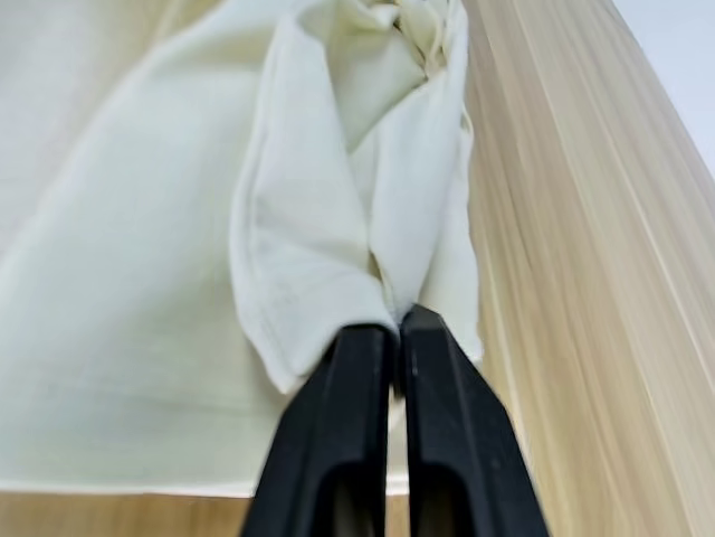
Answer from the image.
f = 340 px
Question: Distance of point (x=38, y=425) from the lens? Report lengths in metres. Leave out the unit.
Answer: 0.10

Question: Is point (x=36, y=433) out past 0.06 m from the camera? True or false?
Answer: True

Question: Give me the range from the camera to point (x=144, y=215). Report lengths in metres. Leave out the unit.
Answer: 0.12

Question: Is point (x=345, y=345) nearer to the camera than point (x=93, y=284), or the other way round?
Answer: point (x=345, y=345)

Question: What's the 3D distance point (x=93, y=284) to point (x=144, y=215)? Report lengths in metres. Leave out the unit.
Answer: 0.03

